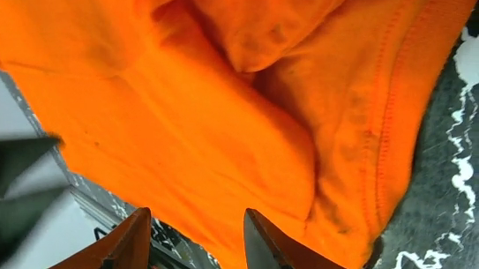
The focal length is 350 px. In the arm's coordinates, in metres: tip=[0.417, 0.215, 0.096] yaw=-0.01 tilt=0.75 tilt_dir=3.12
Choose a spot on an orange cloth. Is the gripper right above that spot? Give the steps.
Orange cloth: at (211, 86)
Where the gripper would land: (290, 128)
Gap right in the image ≈ -0.041 m
Gap up in the image ≈ 0.017 m
Image right, in the arm's axes = (cos(yaw), sin(yaw)) = (cos(-0.01), sin(-0.01)) = (1.000, -0.010)
Image up, in the arm's axes = (-sin(yaw), cos(yaw)) = (0.010, 1.000)
Move = gap right * image right + gap up * image up = -0.041 * (1.000, -0.010) + 0.017 * (0.010, 1.000) = (-0.041, 0.017) m
Target = tip + move = (0.417, 0.215) + (-0.041, 0.017) = (0.376, 0.232) m
Length of the move = sqrt((-0.041)^2 + 0.017^2) = 0.044 m
Lined up (within 0.02 m)? 0.044 >= 0.02, so no
